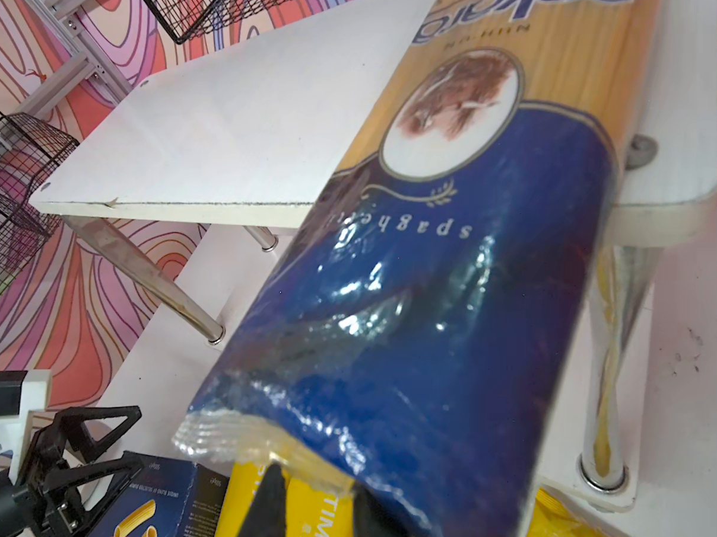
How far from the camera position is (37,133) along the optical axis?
60.5cm

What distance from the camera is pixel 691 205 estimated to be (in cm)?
10.7

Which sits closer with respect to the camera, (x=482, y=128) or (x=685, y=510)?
(x=482, y=128)

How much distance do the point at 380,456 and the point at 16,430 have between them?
1.408 ft

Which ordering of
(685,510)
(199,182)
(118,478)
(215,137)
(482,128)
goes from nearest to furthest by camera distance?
(482,128), (199,182), (215,137), (685,510), (118,478)

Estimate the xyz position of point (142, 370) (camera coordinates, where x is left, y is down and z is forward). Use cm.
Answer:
(39.4, 17.2, 68.8)

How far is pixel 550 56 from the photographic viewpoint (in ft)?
0.389

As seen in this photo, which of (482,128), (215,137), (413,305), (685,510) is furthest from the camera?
(685,510)

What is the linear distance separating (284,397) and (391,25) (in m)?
0.229

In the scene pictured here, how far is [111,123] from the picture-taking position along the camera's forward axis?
1.307ft

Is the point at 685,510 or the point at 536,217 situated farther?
the point at 685,510

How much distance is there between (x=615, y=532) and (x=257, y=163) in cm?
39.0

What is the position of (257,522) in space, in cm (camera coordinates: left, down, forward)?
(1.9, 4.4, 7.3)

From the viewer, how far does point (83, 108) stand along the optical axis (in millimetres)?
680

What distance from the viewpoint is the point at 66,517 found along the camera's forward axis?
333 millimetres

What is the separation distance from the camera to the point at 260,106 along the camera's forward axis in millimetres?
252

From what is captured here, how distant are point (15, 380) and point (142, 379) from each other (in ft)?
1.165

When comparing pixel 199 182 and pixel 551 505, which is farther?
pixel 551 505

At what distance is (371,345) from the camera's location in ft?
0.280

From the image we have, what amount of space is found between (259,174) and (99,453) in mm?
428

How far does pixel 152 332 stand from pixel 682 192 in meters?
0.806

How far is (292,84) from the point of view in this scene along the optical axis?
0.825 ft

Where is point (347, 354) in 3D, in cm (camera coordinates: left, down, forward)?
(0.3, 1.7, 8.6)
